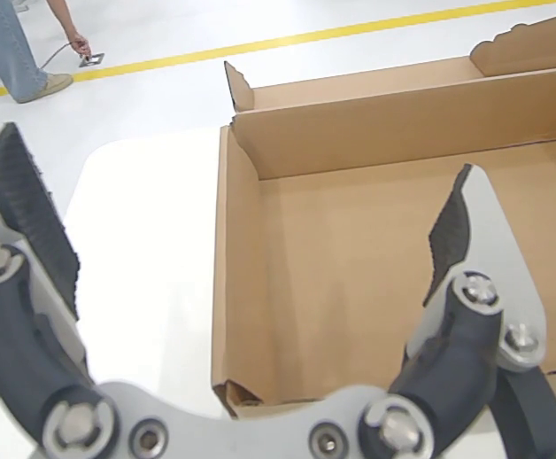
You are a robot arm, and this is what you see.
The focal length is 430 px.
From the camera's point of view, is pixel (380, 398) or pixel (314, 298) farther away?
pixel (314, 298)
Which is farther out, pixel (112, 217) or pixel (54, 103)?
pixel (54, 103)
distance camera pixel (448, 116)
about 36.6 centimetres
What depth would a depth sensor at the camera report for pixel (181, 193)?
about 40.6 centimetres
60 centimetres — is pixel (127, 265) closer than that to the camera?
yes
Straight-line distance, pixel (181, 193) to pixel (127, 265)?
about 8.7 centimetres
